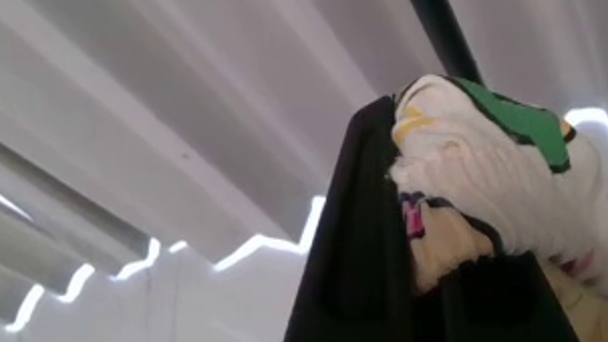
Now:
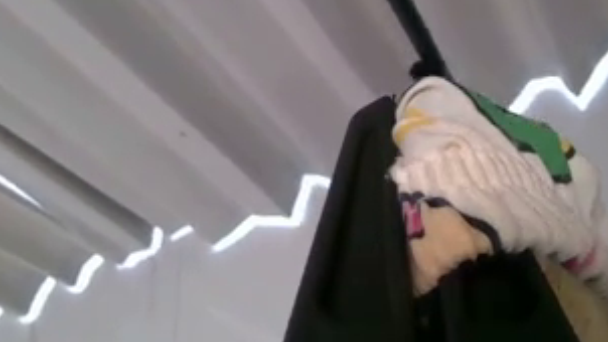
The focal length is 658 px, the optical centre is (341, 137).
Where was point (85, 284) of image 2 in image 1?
[76, 294]
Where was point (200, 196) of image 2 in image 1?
[202, 212]
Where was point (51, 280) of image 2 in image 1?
[39, 288]
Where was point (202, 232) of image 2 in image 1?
[203, 250]
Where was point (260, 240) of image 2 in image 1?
[265, 261]
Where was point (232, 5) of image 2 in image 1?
[249, 21]
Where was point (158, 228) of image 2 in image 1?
[155, 239]
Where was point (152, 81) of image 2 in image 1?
[155, 99]
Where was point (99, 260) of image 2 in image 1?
[91, 269]
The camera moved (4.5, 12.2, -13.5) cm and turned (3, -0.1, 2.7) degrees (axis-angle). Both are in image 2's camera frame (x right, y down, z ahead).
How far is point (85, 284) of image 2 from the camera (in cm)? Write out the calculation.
Same point in image 1: (76, 294)
Lens distortion: small
With the camera's turn undone = (76, 294) rotated by (-3, 0.1, -2.7) degrees = (82, 343)
Disparity in y = 343 - 284 = 59 px
Pixels from centre = 343 - 137 = 206 px
Depth = (focal length × move down - pixels from centre × move ahead) / disparity = (658 × 12.2 - 206 × (-13.5)) / 59 = (8027.6 - (-2781)) / 59 = 10808.6 / 59 = 183.2 cm
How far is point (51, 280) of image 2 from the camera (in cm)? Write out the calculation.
Same point in image 1: (39, 288)
Lens distortion: small
With the camera's turn undone = (39, 288) rotated by (-3, 0.1, -2.7) degrees = (44, 339)
Disparity in y = 339 - 280 = 59 px
Pixels from centre = 339 - 137 = 202 px
Depth = (focal length × move down - pixels from centre × move ahead) / disparity = (658 × 12.2 - 202 × (-13.5)) / 59 = (8027.6 - (-2727)) / 59 = 10754.6 / 59 = 182.3 cm
